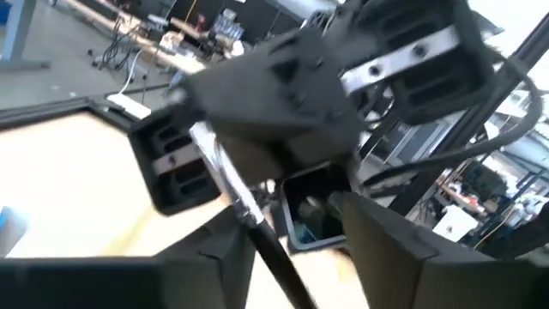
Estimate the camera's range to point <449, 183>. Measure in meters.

4.78 metres.

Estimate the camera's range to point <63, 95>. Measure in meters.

2.28 metres.

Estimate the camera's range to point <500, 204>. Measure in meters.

3.82 metres.

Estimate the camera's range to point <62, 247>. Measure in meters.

0.33 metres.

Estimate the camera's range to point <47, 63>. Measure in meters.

2.53 metres.

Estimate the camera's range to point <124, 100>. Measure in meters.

0.74 metres.

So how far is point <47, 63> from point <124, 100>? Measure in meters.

2.58 metres or so.

